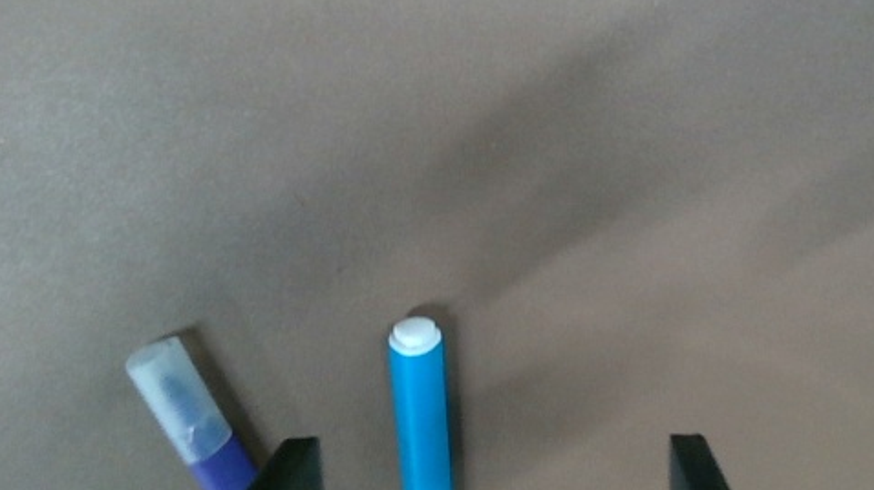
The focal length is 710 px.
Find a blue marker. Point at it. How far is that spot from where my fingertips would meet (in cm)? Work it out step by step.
Where the fingertips would meet: at (495, 458), depth ≈ 16.4 cm
Blue marker: at (423, 465), depth ≈ 21.5 cm
Forward = object depth − fingertip depth = 21.5 − 16.4 = 5.1 cm
Right of the fingertips ≈ -2.5 cm
Down from the fingertips ≈ 2.1 cm
Straight-line distance = √(forward² + right² + down²) = √(5.1² + (-2.5)² + 2.1²) = 6.1 cm
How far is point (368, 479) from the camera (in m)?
0.234
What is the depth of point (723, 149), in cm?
20.5
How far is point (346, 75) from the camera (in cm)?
18.9
